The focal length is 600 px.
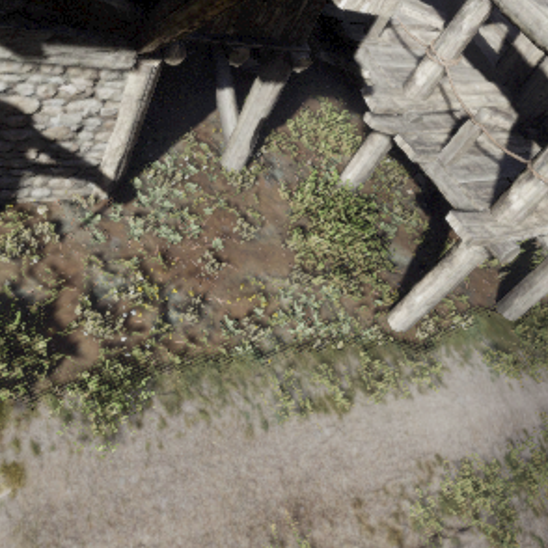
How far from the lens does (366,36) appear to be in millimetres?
9482

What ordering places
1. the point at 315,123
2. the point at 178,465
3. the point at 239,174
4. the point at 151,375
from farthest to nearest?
the point at 315,123 → the point at 239,174 → the point at 151,375 → the point at 178,465

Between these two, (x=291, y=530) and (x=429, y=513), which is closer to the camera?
(x=291, y=530)

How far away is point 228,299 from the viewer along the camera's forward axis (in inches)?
346

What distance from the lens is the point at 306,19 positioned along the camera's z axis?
7.59 m

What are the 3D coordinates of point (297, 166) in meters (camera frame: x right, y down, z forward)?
(0.42, -2.01, 10.75)

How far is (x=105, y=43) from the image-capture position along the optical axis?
631 centimetres

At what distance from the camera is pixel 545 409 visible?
9786mm

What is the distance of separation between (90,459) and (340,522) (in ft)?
9.87

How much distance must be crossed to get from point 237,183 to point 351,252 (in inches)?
86.5

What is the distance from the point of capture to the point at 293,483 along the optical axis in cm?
761

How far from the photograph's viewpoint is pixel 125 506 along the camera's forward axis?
678cm

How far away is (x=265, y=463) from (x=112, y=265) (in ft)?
10.7

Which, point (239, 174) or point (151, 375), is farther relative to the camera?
point (239, 174)

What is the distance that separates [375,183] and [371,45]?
2817 mm

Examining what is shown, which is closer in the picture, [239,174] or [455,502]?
[455,502]

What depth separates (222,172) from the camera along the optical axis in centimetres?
993

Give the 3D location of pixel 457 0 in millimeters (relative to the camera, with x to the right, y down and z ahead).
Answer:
(3455, -5147, 10582)

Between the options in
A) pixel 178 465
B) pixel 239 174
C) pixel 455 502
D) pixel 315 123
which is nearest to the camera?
pixel 178 465

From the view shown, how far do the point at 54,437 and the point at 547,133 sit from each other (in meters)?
8.62

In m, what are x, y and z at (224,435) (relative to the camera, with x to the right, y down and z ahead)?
(-0.60, 1.88, 7.59)

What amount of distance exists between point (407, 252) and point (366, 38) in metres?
3.81

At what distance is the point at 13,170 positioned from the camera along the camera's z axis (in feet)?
25.0
